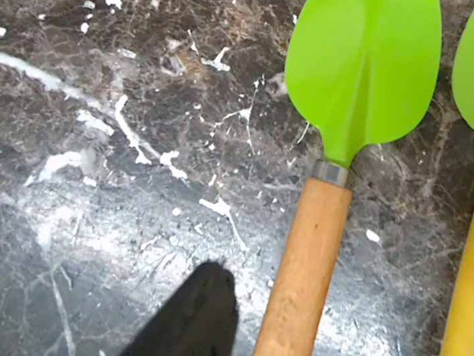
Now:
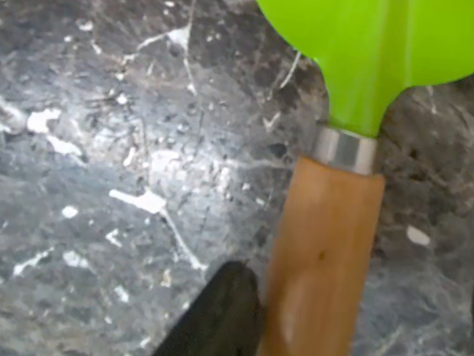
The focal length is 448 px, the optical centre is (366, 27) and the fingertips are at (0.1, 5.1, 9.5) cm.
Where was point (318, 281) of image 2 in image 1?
[313, 239]
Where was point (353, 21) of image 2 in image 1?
[338, 104]
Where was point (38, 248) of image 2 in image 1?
[156, 233]
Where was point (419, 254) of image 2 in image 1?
[373, 247]
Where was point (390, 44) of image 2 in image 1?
[357, 118]
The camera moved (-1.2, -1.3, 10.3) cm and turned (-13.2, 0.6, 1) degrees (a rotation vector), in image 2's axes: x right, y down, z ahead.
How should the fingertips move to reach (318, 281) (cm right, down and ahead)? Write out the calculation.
Same point in image 1: (313, 239)
Lens distortion: small
Corrected for the turn = (313, 239) rotated by (13.2, -0.6, -1) degrees = (315, 124)
Shift in y = 124 − 281 = -157 px
Pixels from centre = 124 − 27 = 97 px
Depth = (focal length × move down − pixels from centre × move ahead) / shift = (448 × (-1.3) − 97 × 10.3) / (-157) = (-582.4 − 999.1) / (-157) = -1581.5 / (-157) = 10.1 cm
Right of the camera ≈ -1.1 cm
Down from the camera ≈ 5.3 cm
From the fingertips = (right, down, depth) − fingertips = (-1.1, 5.3, 10.1) − (0.1, 5.1, 9.5) = (-1.2, 0.2, 0.6) cm
Would the fingertips close on that exact spot? yes
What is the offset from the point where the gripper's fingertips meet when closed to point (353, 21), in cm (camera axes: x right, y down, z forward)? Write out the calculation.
Same point in image 1: (338, 104)
Lens distortion: small, but non-square pixels can throw off triangulation
Depth ≈ 10.8 cm
Right of the camera = (x − centre x) × depth / focal length = (353 − 366) × 10.8 / 448 = -0.3 cm
Down from the camera = (y − centre y) × depth / focal length = (21 − 27) × 10.8 / 448 = -0.1 cm
From the fingertips = (right, down, depth) − fingertips = (-0.3, -0.1, 10.8) − (0.1, 5.1, 9.5) = (-0.4, -5.2, 1.3) cm
Would the fingertips close on that exact spot? no
